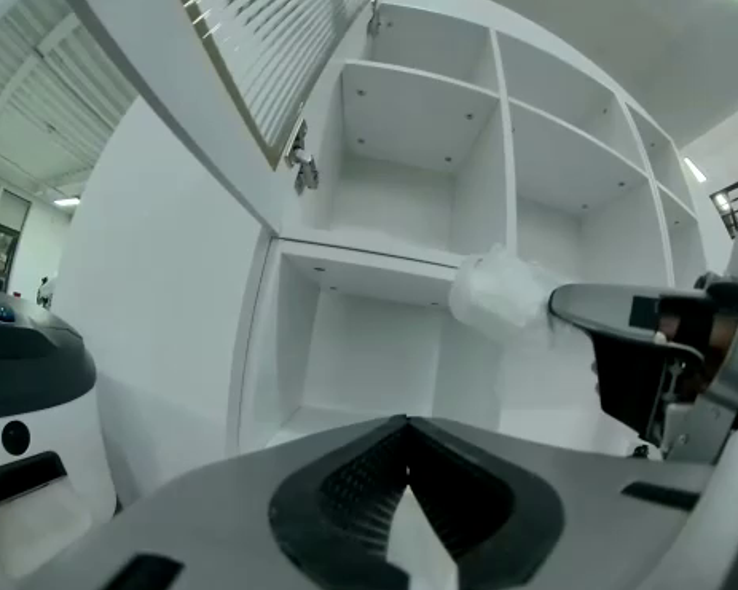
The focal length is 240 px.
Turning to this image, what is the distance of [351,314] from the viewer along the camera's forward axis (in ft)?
1.601

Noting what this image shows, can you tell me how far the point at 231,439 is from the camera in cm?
22.7

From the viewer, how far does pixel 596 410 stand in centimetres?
46.4

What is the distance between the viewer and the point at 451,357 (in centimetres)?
39.3

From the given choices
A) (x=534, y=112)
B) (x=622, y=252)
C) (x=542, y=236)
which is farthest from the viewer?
(x=542, y=236)

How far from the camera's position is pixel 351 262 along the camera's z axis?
0.848 feet

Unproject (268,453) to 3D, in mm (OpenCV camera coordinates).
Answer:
(-36, 54, 73)

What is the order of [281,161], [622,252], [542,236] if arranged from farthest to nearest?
[542,236]
[622,252]
[281,161]

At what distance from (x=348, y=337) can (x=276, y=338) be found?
0.680 feet

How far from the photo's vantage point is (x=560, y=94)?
1.439 feet

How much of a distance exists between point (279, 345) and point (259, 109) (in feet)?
0.847

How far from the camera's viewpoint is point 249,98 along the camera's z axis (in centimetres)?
15.0

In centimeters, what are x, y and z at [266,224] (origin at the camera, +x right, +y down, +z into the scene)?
(-10.5, -7.2, 23.7)

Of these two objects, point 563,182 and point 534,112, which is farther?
point 563,182

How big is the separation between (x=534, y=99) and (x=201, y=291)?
41.25 inches

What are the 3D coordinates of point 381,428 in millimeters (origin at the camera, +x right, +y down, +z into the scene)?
(4, 57, 96)

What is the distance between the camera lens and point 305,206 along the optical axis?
0.340m

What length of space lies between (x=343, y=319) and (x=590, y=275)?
2.120ft

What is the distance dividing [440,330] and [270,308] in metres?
0.344

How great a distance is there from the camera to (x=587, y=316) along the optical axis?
11.0cm

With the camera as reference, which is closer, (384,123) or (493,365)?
(493,365)

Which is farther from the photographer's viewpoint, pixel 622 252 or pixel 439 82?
pixel 622 252

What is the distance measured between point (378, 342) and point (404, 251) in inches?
10.46
